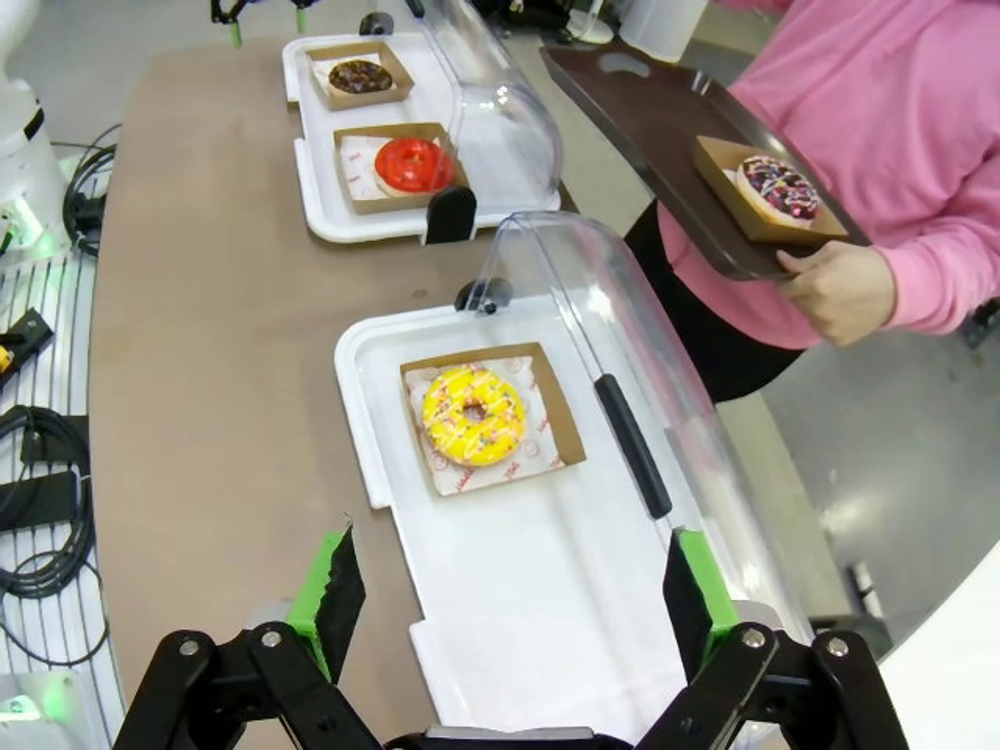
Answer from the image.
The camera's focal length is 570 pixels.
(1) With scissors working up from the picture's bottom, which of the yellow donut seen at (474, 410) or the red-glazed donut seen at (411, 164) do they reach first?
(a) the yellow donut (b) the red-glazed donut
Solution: (a) the yellow donut
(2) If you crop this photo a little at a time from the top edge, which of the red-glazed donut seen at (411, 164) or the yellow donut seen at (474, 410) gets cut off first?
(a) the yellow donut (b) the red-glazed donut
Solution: (b) the red-glazed donut
